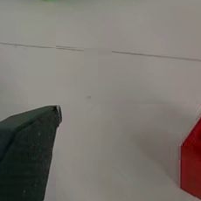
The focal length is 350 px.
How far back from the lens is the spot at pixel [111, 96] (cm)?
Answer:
20.9 centimeters
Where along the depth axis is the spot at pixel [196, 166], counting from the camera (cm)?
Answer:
13.9 centimeters
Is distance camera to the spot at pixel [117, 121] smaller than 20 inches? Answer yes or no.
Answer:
Yes
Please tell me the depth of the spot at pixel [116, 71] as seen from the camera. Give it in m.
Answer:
0.223 meters
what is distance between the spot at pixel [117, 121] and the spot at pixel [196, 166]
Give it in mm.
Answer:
66 millimeters
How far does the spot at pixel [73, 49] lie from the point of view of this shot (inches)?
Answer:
9.7 inches
